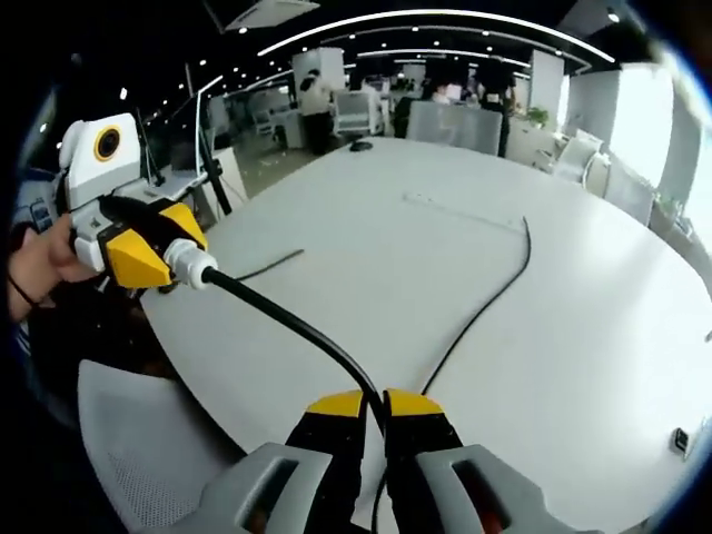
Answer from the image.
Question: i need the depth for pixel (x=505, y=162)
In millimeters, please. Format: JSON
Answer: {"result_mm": 779}

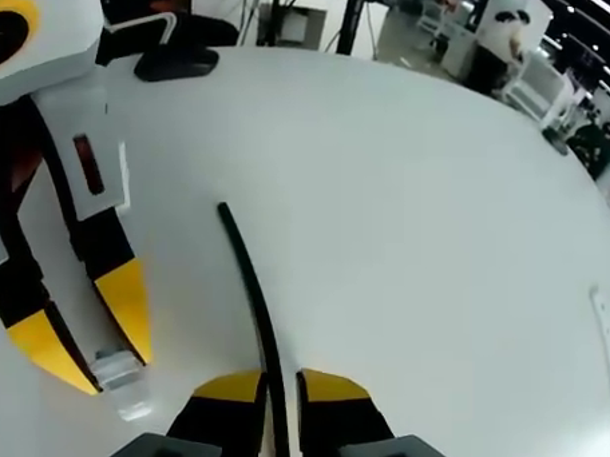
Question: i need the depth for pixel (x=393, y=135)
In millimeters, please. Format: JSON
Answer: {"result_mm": 266}

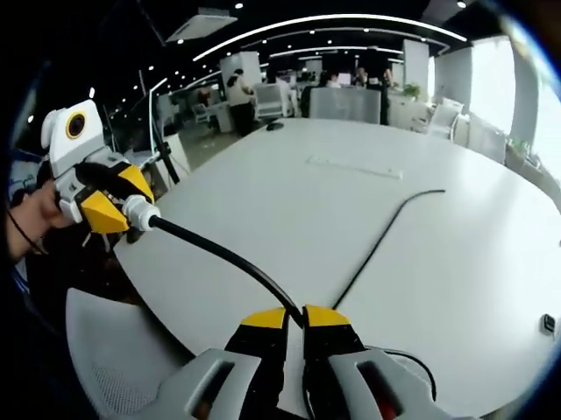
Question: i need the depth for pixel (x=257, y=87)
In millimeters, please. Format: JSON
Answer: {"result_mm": 2239}

